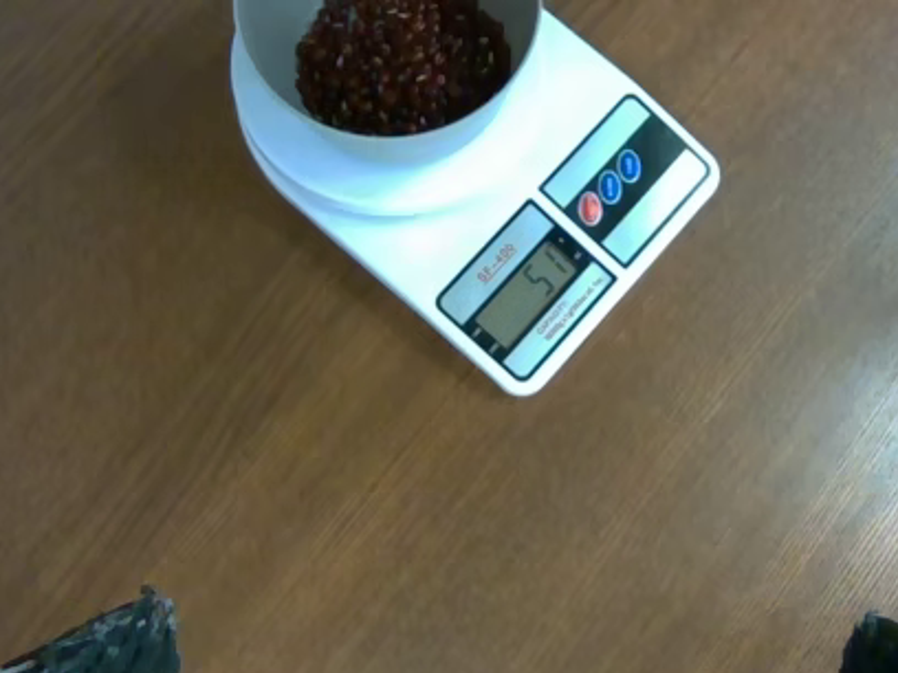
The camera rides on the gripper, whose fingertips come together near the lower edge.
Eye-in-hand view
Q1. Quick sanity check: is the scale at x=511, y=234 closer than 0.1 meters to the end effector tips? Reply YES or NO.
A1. NO.

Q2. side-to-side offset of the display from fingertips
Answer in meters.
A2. right 0.013

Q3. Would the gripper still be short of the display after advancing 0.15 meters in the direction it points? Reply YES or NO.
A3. YES.

